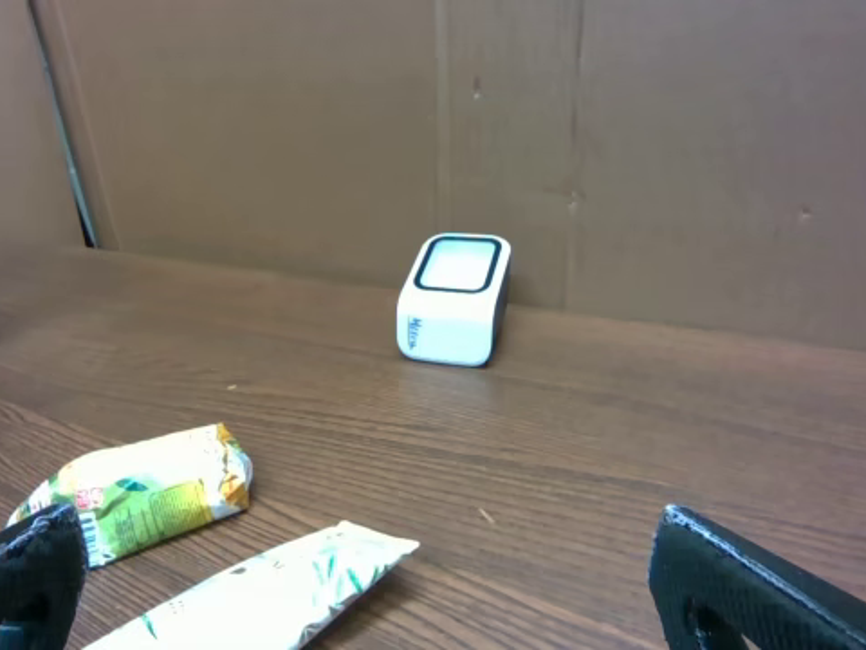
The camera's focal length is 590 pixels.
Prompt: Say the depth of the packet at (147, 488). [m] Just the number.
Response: 0.346

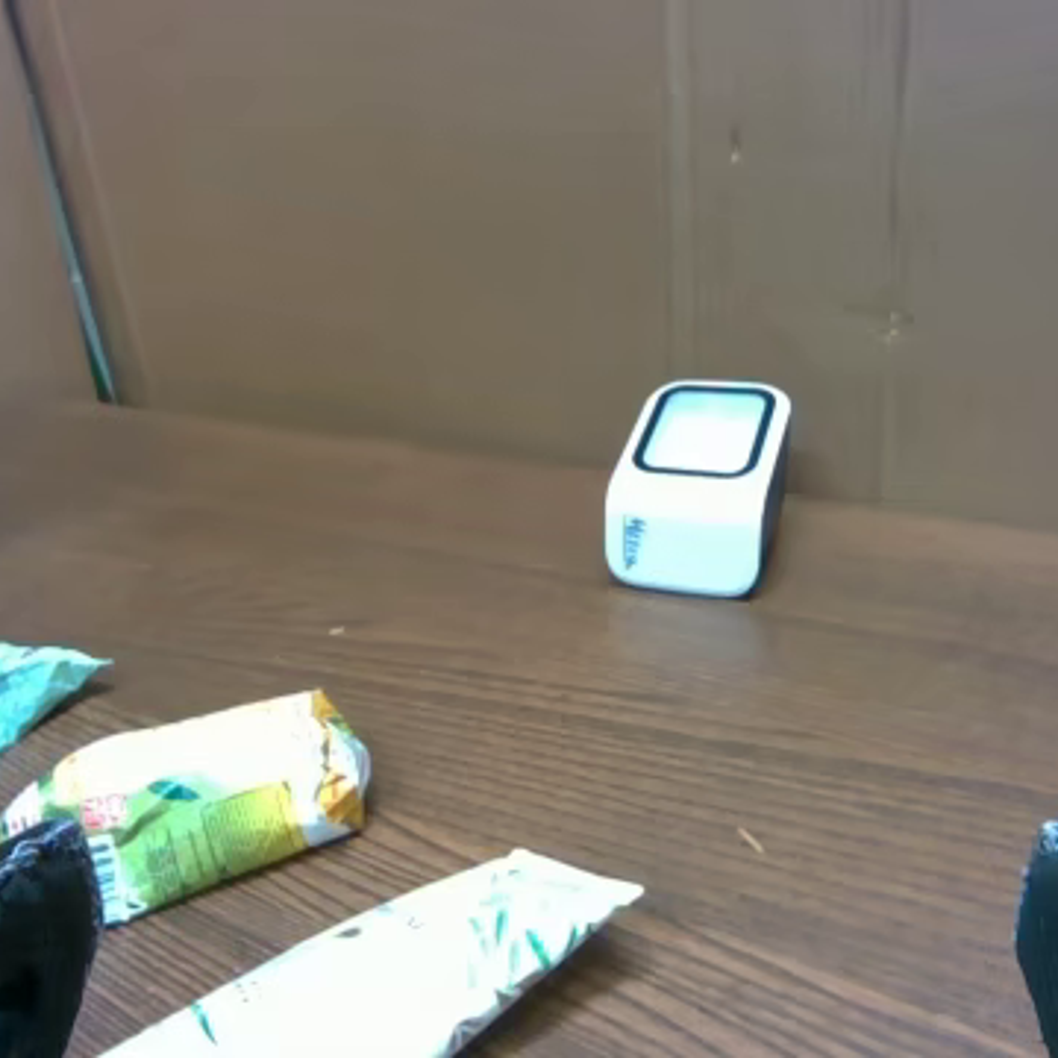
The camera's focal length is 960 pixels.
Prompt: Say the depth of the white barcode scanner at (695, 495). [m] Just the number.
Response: 0.520

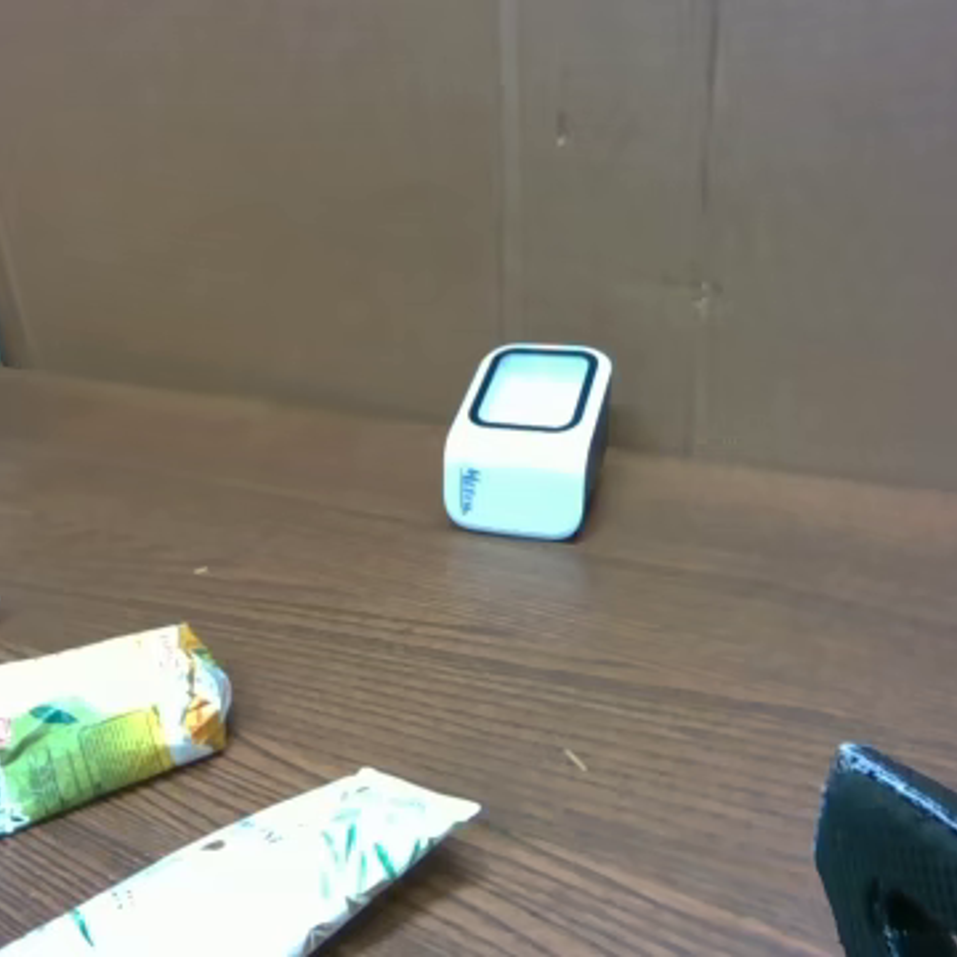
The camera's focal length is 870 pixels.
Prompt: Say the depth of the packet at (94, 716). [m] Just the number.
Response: 0.348

